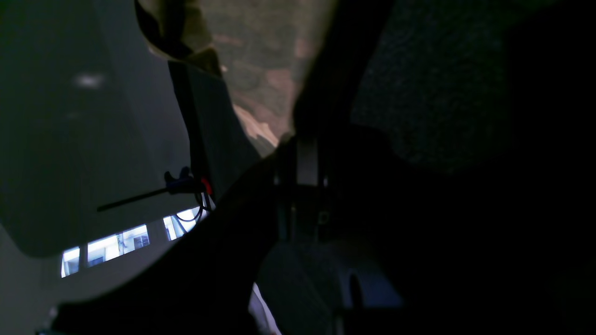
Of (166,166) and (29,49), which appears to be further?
(166,166)

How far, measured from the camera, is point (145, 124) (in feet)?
1.942

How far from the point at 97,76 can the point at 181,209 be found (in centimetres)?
37.1

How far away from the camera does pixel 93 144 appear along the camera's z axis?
0.559m

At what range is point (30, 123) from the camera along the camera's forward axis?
493 mm

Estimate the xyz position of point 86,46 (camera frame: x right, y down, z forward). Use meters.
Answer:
(-0.422, -0.241, 0.486)

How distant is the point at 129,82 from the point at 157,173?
0.733ft

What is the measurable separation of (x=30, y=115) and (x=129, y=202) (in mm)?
262

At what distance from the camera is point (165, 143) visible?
627mm

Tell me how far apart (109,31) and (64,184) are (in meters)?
0.349

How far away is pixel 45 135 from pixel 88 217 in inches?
8.37

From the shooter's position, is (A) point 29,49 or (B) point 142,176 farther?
(B) point 142,176

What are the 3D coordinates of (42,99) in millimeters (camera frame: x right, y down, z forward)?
(-513, -139, 487)

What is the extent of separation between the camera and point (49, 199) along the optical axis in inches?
22.00

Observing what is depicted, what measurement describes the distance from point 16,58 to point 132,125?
0.210 meters

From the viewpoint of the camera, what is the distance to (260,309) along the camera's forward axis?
45.9 centimetres

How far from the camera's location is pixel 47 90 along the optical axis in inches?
19.17

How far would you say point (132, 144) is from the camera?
1.955 ft

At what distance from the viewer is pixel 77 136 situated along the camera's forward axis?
1.768 ft

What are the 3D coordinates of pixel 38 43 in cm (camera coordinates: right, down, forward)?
(-48.5, -23.1, 45.3)
